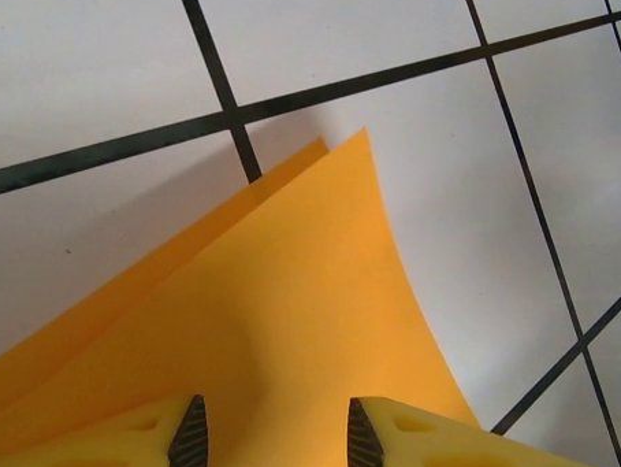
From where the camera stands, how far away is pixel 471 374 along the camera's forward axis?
5.82 inches

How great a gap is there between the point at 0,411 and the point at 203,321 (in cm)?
3.5

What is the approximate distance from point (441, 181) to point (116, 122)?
0.295 feet

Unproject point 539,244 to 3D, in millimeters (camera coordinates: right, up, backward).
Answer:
(72, -3, -176)

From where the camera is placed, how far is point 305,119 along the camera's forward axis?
0.407ft

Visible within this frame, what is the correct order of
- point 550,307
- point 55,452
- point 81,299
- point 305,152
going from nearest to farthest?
point 55,452 < point 81,299 < point 305,152 < point 550,307

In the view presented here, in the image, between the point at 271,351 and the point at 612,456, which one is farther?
the point at 612,456

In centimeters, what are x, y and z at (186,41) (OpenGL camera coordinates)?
(-2.5, 3.9, -10.8)

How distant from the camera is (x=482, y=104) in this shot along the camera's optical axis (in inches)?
6.61

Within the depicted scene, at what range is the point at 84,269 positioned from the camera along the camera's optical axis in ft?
0.294

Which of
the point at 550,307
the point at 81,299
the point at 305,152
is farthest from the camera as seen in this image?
the point at 550,307

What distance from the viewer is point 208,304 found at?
99mm

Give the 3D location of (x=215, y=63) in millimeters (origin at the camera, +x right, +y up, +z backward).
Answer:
(-20, 35, -111)

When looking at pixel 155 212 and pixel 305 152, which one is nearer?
pixel 155 212

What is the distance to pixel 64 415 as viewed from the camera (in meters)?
0.082

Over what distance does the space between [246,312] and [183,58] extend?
5.2 centimetres

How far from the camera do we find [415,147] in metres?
0.146

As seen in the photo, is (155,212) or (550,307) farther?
(550,307)

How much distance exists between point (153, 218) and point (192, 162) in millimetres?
14

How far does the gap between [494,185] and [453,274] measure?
0.035m

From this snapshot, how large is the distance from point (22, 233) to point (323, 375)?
0.064 m

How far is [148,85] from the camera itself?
0.332 feet

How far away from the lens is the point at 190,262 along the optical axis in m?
0.101
